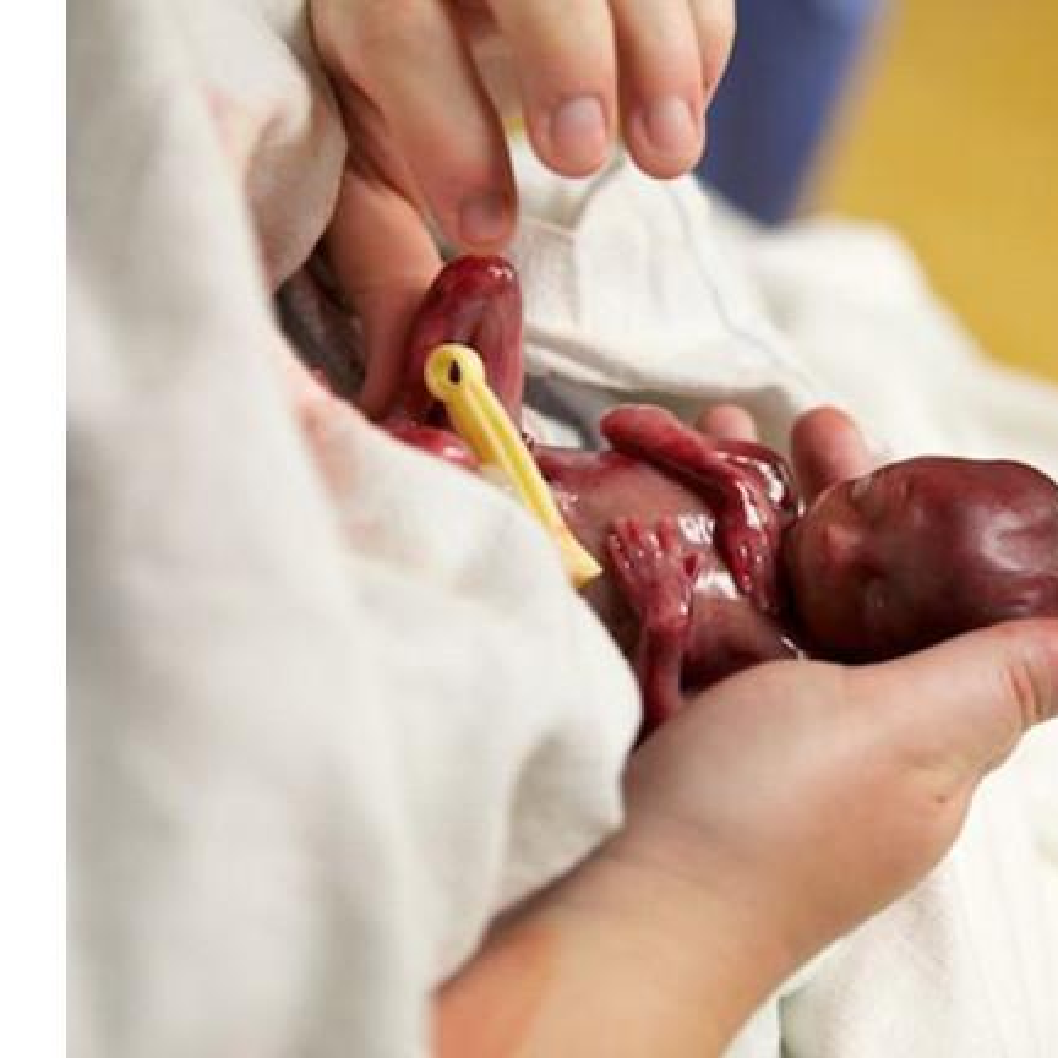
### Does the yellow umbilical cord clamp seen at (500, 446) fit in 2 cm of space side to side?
yes

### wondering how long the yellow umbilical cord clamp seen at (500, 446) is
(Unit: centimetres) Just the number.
4.9

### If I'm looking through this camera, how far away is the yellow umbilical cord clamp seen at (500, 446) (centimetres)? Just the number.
46.8

